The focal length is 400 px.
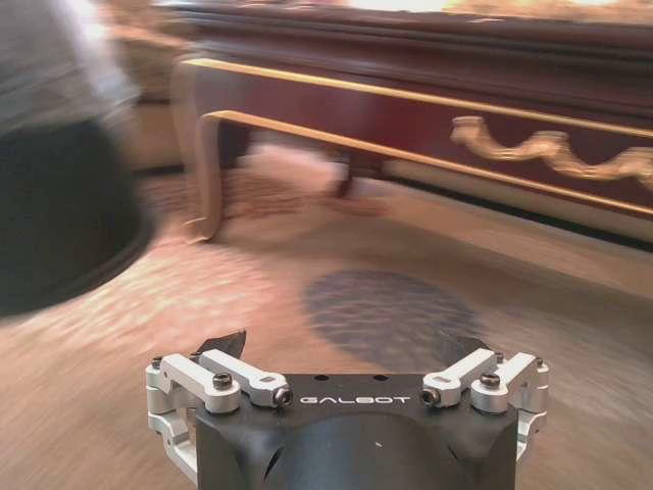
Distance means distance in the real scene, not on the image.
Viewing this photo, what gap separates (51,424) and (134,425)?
0.094m

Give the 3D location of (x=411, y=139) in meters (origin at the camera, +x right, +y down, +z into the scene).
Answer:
(0.141, -0.171, 0.626)

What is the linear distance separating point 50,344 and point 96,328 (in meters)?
0.067

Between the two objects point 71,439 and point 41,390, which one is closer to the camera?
point 71,439

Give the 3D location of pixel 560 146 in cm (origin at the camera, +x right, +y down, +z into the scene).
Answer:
(31.3, -13.3, 51.8)

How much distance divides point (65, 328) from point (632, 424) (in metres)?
0.907

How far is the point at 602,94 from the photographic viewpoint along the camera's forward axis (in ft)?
1.561

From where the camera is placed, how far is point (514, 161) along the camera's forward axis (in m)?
0.557

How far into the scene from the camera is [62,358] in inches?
22.56

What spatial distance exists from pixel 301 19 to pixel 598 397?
79.5 centimetres

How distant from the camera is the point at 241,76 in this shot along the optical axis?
76.0 centimetres

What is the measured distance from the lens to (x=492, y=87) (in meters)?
0.538

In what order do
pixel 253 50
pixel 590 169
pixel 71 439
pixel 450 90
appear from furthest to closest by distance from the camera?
pixel 253 50
pixel 450 90
pixel 590 169
pixel 71 439

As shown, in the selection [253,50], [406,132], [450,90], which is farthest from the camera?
[253,50]

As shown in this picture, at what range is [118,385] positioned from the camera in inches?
21.32

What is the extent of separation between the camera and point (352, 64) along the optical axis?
63.2cm

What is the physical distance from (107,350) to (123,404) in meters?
0.122

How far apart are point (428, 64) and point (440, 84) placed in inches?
1.29

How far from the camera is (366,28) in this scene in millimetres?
587

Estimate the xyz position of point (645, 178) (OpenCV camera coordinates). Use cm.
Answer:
(39.5, -8.6, 48.2)

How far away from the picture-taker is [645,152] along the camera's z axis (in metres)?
0.474

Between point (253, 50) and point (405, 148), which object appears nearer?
point (405, 148)

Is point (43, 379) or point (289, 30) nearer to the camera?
point (43, 379)
